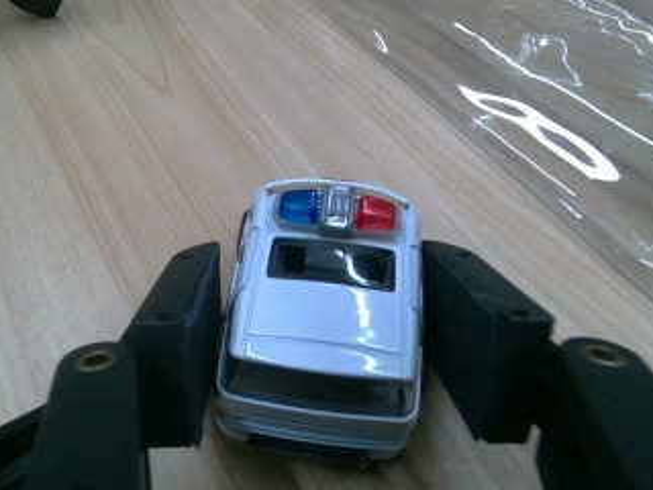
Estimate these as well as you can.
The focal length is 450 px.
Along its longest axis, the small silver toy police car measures 5.0 cm.
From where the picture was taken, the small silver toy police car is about 7.5 cm away.
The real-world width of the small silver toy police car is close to 3.4 cm.
